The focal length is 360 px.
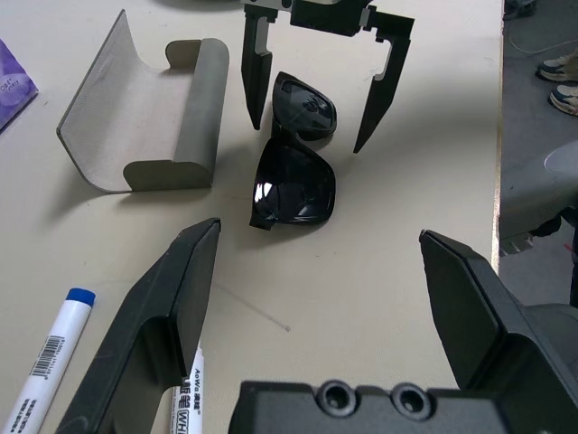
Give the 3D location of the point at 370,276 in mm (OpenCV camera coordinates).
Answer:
(47, 33, 205)

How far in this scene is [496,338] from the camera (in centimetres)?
7.8

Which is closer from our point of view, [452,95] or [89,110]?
[89,110]

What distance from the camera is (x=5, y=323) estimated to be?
19.6 centimetres

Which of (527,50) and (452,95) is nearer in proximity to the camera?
(452,95)

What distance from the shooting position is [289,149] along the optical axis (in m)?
0.240

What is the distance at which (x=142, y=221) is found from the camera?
234 mm

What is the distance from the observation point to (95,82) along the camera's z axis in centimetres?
24.5

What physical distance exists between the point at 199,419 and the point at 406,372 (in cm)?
10.1

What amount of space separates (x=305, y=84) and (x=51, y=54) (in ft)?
0.905

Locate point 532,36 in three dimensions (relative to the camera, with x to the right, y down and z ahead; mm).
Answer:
(1173, -883, 1700)

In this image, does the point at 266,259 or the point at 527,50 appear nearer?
the point at 266,259

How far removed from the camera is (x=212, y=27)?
382 mm

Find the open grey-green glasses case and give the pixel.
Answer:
(144,117)

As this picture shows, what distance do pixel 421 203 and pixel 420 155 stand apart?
46 millimetres

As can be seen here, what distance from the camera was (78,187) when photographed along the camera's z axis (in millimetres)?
255

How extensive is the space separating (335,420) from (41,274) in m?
0.224

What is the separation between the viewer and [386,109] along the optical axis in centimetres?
23.5
